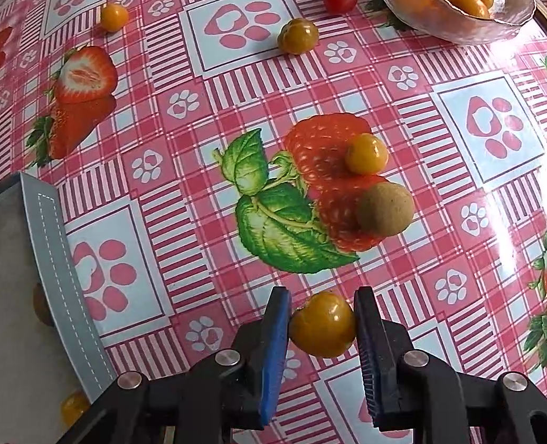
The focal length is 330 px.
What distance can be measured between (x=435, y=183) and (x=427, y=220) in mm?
21

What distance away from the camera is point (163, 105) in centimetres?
17.6

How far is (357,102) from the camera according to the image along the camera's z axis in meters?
0.17

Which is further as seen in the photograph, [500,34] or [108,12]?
[108,12]

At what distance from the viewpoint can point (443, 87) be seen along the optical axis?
170mm

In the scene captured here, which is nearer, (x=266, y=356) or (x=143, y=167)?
(x=266, y=356)

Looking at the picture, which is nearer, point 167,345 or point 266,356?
point 266,356

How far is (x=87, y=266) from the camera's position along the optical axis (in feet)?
0.54

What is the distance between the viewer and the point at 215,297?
159mm

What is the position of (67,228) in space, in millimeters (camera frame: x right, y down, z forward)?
(-124, 5, 168)

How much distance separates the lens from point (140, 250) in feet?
0.54

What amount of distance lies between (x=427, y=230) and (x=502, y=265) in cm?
5.5

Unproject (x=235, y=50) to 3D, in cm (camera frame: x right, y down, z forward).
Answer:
(-2.7, -10.4, 18.0)

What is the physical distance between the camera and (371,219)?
143mm

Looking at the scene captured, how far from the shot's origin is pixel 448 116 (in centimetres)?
16.7

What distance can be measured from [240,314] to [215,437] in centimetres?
10.2

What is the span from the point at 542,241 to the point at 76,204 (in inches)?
11.23

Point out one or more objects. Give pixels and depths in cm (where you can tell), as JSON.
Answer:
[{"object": "round table", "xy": [504, 180], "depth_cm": 16.0}, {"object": "glass bowl", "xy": [509, 11]}, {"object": "yellow-orange cherry tomato", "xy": [323, 325], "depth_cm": 10.8}, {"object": "white tray", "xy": [51, 252], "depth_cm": 14.3}]
